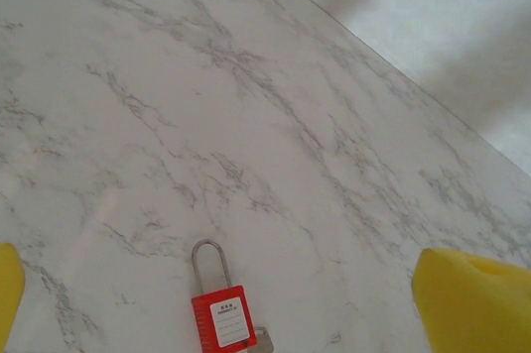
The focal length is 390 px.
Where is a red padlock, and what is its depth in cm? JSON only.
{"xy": [222, 315], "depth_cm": 29.0}
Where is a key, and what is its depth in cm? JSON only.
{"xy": [262, 350], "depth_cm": 31.3}
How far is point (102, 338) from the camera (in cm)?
26.5
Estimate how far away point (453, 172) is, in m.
0.56
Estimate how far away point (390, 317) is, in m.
0.39
